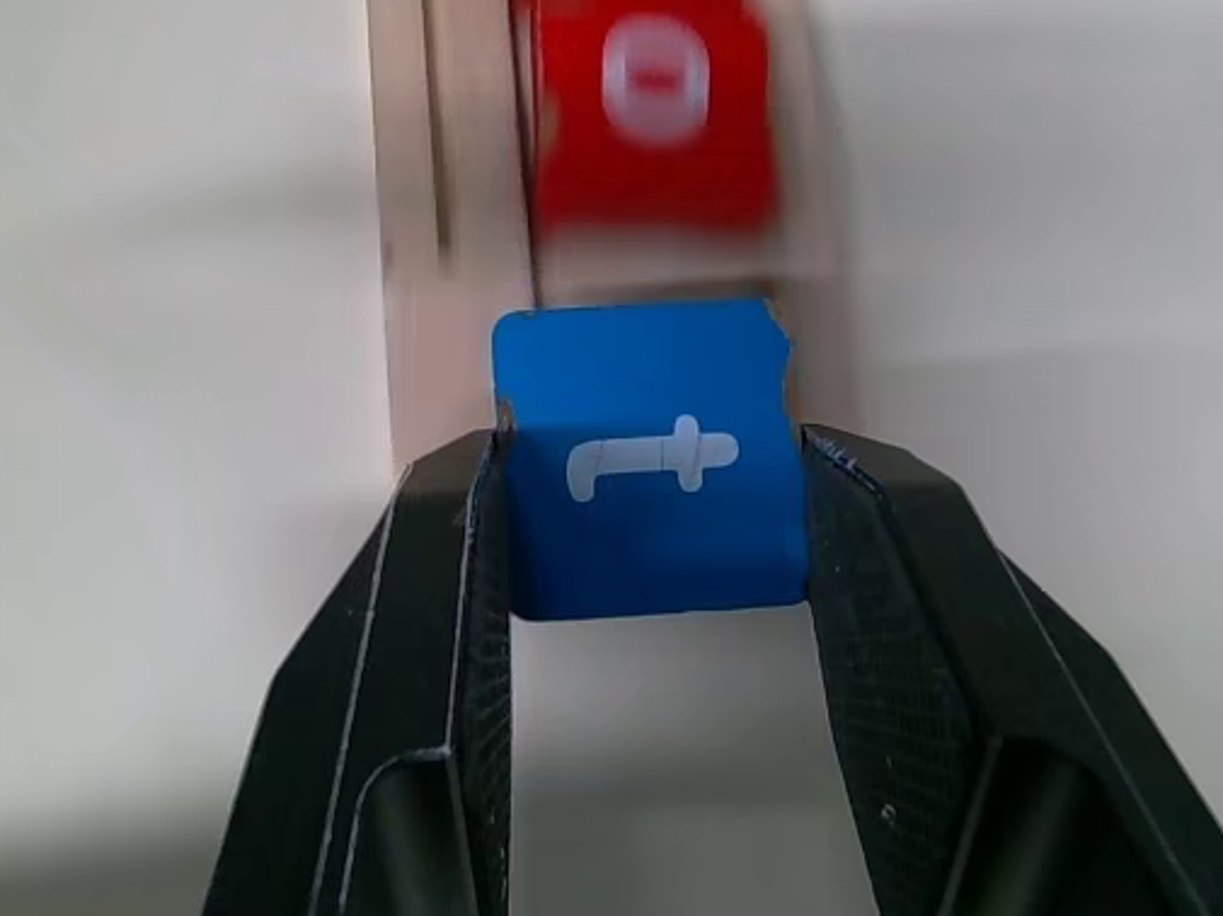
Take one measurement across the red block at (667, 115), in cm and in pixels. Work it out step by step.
Physical size ≈ 3.3 cm
Edges: (536, 115), (766, 115)
Size in the image = 766 − 536 = 230 px
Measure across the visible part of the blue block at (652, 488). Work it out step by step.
Physical size ≈ 3.2 cm
Edges: (639, 306), (661, 611)
Size in the image = √((661 − 639)² + (611 − 306)²) = 306 px
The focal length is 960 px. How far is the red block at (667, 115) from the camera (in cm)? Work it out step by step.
Distance = focal length × physical size ÷ size in the image = 960 × 3.3 ÷ 230 = 13.8 cm
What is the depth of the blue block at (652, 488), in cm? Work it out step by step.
Distance = focal length × physical size ÷ size in the image = 960 × 3.2 ÷ 306 = 10.0 cm
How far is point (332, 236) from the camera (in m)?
0.153
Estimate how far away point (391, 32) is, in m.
0.156
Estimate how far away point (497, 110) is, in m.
0.148
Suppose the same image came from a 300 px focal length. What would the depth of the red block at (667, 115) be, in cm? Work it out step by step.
Distance = focal length × physical size ÷ size in the image = 300 × 3.3 ÷ 230 = 4.3 cm
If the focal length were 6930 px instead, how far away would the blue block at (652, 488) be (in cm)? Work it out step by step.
Distance = focal length × physical size ÷ size in the image = 6930 × 3.2 ÷ 306 = 72.5 cm
